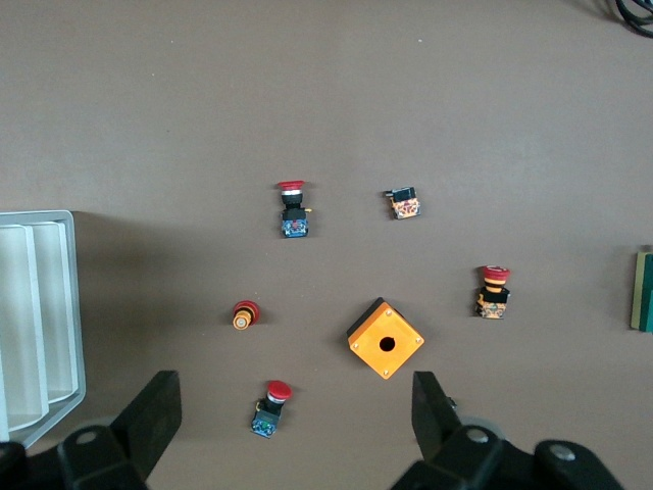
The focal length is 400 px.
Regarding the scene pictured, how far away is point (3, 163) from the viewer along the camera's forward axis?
547mm

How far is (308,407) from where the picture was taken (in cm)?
61.3

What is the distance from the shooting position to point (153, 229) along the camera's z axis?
0.567 metres

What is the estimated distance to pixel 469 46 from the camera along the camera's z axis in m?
0.551

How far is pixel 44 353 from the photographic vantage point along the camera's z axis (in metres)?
0.521

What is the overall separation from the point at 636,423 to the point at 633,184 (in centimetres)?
38.7

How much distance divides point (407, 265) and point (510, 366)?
0.235 metres

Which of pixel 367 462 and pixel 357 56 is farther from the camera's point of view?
pixel 367 462

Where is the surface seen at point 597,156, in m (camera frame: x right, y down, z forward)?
(0.397, -0.138, 0.581)

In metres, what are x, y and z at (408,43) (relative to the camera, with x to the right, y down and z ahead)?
(0.110, -0.287, 0.548)

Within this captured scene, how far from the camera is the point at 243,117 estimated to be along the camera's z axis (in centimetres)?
55.2

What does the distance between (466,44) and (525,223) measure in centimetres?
27.1

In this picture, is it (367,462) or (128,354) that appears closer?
(128,354)

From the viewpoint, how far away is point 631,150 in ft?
1.907

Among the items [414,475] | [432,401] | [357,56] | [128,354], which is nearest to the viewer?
[414,475]

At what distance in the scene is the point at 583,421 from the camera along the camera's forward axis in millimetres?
636

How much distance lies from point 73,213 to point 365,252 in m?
0.423

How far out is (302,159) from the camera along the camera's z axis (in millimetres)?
564

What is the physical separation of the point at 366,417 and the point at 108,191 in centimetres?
51.2

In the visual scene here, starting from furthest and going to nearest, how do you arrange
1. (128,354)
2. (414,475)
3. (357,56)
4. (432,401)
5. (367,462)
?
1. (367,462)
2. (128,354)
3. (357,56)
4. (432,401)
5. (414,475)

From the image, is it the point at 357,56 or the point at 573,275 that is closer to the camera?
the point at 357,56

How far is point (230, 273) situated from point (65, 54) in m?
0.369

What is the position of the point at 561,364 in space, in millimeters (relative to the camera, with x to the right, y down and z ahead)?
(369, 183, 622)
